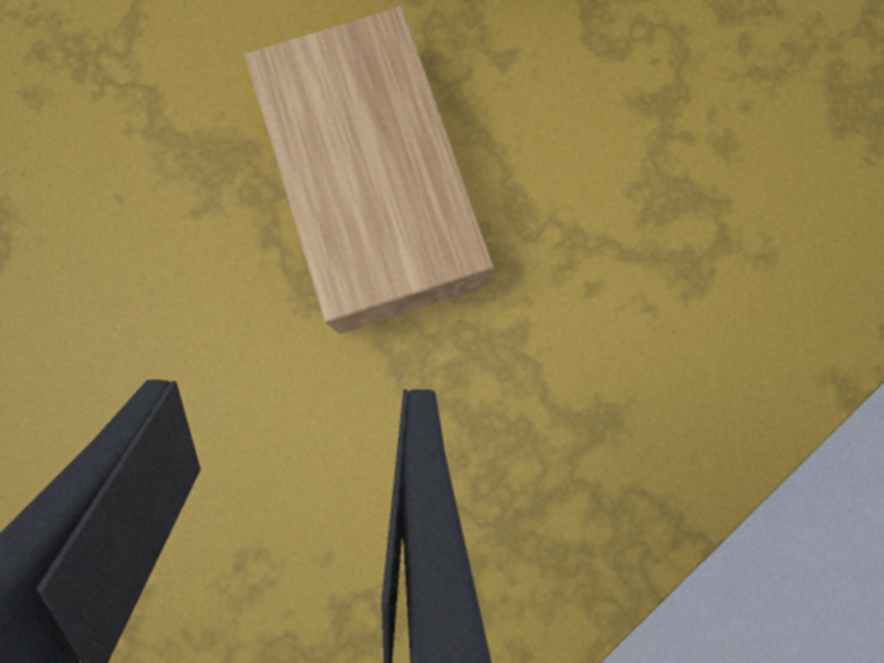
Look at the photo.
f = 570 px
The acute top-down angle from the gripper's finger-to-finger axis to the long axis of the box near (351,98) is 70°.
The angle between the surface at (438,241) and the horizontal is 0°.
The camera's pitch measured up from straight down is 9°.
